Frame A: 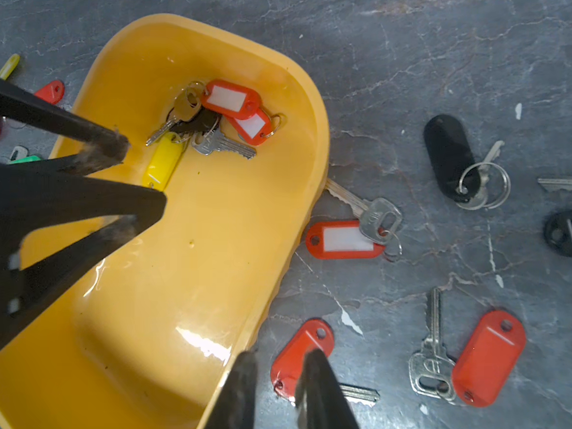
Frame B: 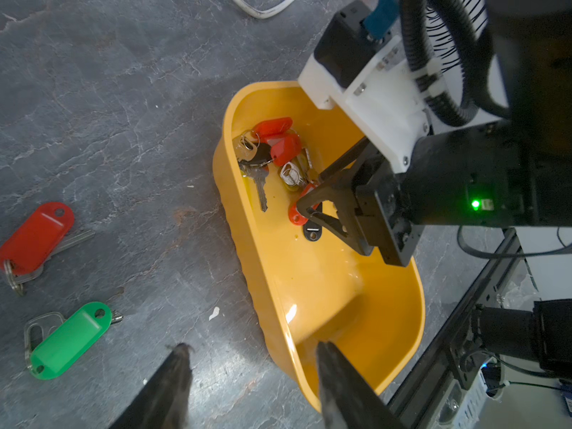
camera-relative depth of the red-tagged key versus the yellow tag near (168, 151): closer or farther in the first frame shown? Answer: closer
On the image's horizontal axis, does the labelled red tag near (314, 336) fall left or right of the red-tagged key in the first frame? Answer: left
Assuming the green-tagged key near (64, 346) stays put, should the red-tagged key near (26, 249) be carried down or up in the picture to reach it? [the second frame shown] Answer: down
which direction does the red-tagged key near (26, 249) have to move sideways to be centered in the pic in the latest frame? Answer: right
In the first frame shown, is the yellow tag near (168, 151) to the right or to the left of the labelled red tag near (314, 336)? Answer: left
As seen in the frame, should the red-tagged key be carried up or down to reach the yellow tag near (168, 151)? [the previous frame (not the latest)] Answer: up
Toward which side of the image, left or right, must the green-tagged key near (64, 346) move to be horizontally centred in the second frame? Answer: right
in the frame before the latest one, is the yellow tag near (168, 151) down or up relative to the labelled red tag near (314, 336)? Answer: up
